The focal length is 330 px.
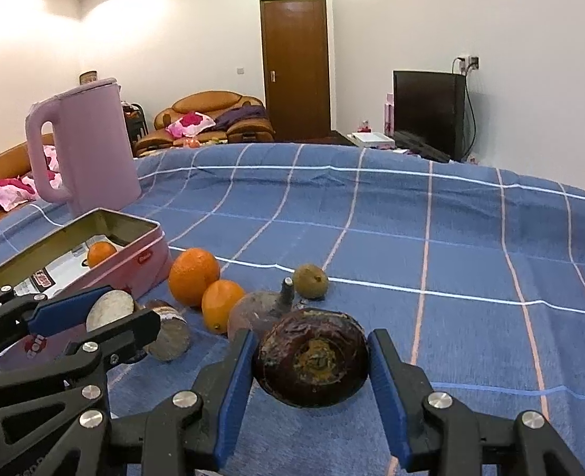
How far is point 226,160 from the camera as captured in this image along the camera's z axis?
0.473 meters

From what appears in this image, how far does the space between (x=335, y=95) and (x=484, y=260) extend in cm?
439.3

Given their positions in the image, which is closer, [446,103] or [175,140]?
[446,103]

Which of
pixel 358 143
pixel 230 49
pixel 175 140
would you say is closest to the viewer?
pixel 358 143

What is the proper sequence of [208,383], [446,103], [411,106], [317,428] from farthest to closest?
[411,106] > [446,103] > [317,428] > [208,383]

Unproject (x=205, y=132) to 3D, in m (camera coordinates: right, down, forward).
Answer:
(-0.935, -1.123, 3.256)

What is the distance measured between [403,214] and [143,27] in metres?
4.659

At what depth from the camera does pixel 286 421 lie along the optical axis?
0.518 feet

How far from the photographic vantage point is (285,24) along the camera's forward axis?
3.652 metres

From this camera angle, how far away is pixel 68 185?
0.426m

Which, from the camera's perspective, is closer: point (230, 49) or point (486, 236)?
point (486, 236)

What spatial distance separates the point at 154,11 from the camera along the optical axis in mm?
3291

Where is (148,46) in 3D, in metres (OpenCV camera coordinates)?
(-1.959, -2.577, 3.496)

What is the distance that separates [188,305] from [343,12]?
4.128m

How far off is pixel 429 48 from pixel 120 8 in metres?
4.087

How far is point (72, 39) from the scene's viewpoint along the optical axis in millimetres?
3075

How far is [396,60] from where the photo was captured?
2171 millimetres

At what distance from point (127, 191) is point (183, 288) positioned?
0.340 meters

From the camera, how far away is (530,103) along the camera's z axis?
97.2 centimetres

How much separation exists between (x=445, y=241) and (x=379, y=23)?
2.804 metres

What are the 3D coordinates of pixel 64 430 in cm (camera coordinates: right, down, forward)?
(-6.9, 5.5, 6.5)

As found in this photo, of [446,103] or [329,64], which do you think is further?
[329,64]

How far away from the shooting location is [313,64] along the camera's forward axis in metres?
3.955
